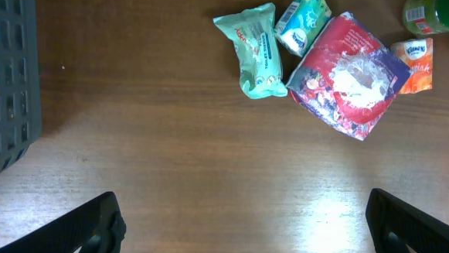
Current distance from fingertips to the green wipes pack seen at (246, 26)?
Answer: 261 millimetres
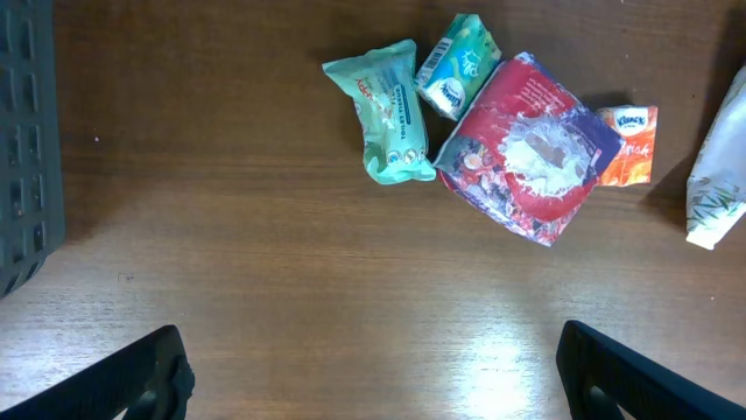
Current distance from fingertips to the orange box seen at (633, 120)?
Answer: 391 millimetres
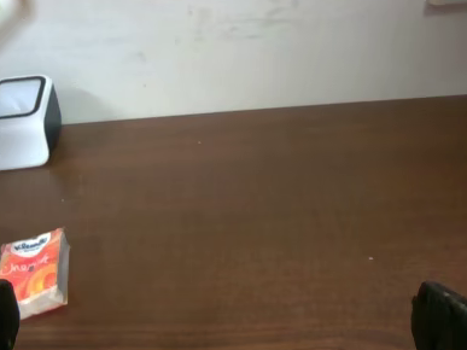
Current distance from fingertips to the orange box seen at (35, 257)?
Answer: 277 millimetres
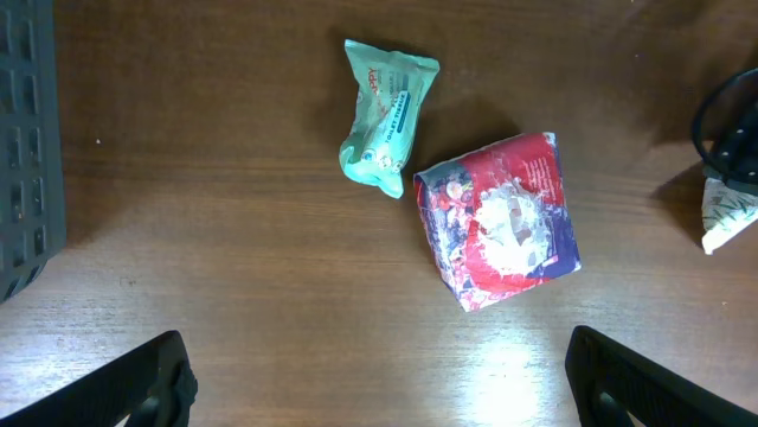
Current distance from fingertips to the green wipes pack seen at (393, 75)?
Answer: 262 millimetres
